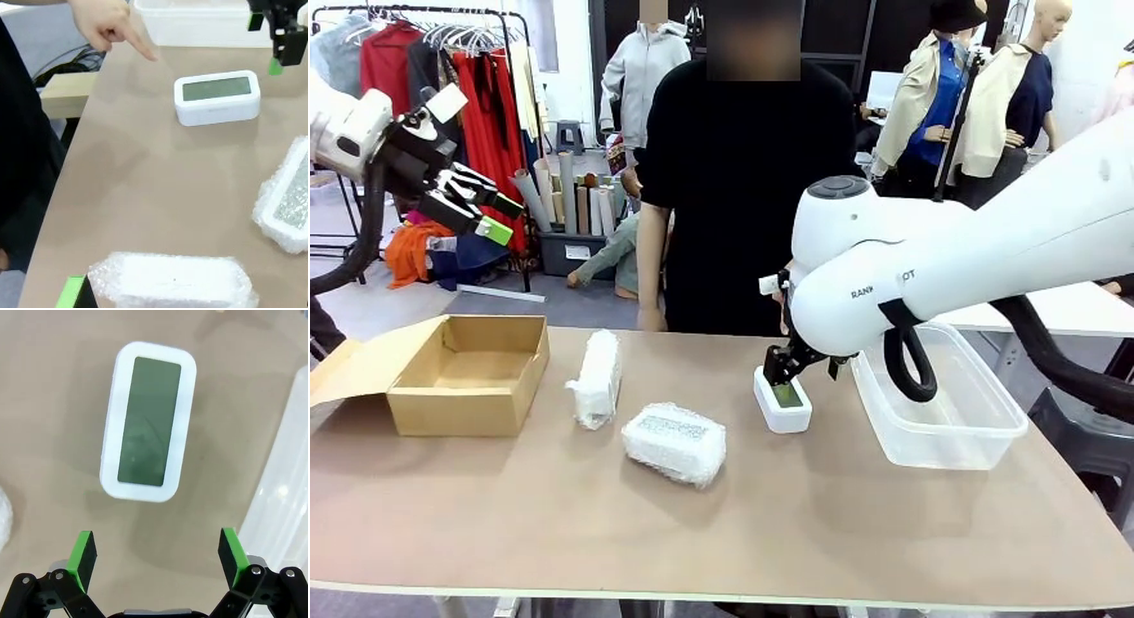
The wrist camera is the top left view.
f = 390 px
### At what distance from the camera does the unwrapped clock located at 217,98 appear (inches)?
The unwrapped clock located at 217,98 sits about 24.0in away.

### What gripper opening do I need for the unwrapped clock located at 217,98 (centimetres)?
8.1cm or so.

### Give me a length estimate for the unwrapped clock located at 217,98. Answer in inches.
5.4in or so.

